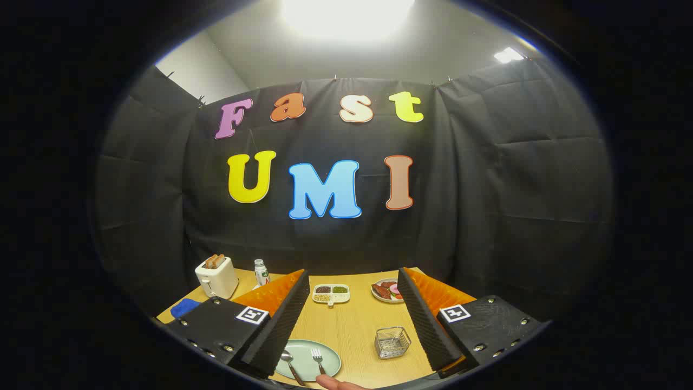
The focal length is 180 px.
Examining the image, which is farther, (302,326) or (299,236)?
(299,236)

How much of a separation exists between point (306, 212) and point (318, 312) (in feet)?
1.737

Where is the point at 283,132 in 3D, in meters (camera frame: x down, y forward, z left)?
(-0.431, 0.849, 0.365)

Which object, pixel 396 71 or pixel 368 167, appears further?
pixel 396 71

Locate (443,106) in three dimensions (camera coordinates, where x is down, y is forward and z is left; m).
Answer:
(-0.677, 0.832, -0.574)

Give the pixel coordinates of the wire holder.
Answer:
(392, 343)

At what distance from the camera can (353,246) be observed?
0.866 m

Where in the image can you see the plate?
[306,352]

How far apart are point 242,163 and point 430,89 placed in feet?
4.267

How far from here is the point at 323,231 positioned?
858 mm

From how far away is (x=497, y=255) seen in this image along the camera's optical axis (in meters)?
0.551

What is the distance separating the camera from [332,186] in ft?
2.794

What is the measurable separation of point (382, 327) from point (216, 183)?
3.764ft

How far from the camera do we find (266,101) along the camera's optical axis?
0.843 m

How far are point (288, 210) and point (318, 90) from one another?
830 millimetres

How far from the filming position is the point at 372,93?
86.9cm

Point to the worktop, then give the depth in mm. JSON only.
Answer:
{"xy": [352, 325], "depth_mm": 452}

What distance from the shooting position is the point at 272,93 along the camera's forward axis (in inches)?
33.24

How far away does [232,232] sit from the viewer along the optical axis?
2.753 ft

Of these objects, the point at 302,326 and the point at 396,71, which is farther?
the point at 396,71
